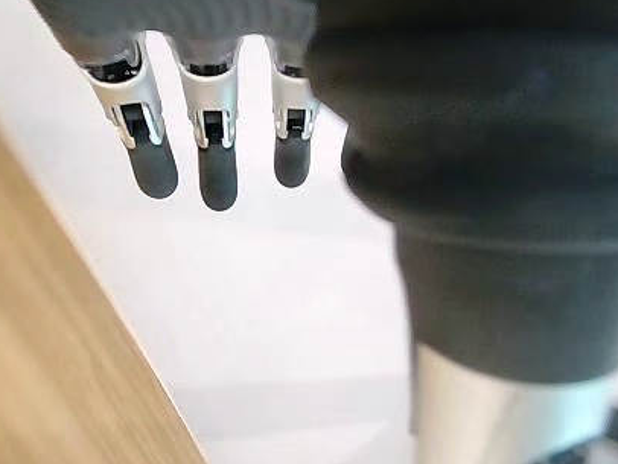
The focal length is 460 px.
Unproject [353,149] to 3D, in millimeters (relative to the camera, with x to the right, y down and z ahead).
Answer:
(5, -9, 55)

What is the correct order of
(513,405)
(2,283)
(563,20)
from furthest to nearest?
(2,283), (513,405), (563,20)

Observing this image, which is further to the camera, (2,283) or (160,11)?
(2,283)

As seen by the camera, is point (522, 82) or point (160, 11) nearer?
point (522, 82)

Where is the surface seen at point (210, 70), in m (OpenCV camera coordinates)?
(-0.024, -0.039, 0.113)

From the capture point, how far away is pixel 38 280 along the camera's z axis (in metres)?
0.155

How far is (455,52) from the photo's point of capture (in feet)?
0.137

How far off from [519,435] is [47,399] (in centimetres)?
15.9

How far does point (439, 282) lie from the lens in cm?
5.6

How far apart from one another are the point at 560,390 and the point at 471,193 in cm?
2.7

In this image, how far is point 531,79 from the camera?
1.64 inches

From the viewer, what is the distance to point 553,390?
0.056 m

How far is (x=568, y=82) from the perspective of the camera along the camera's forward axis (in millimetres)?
41

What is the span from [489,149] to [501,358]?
0.084 ft

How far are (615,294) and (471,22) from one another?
0.031 m

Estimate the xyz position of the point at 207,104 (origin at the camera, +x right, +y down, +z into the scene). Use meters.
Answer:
(-0.028, -0.036, 0.129)

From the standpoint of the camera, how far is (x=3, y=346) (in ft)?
0.490

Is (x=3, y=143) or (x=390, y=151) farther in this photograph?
(x=3, y=143)

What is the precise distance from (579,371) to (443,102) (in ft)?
0.114

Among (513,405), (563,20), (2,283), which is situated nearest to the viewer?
(563,20)

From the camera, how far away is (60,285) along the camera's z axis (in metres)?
0.159

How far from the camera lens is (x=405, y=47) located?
0.043 m
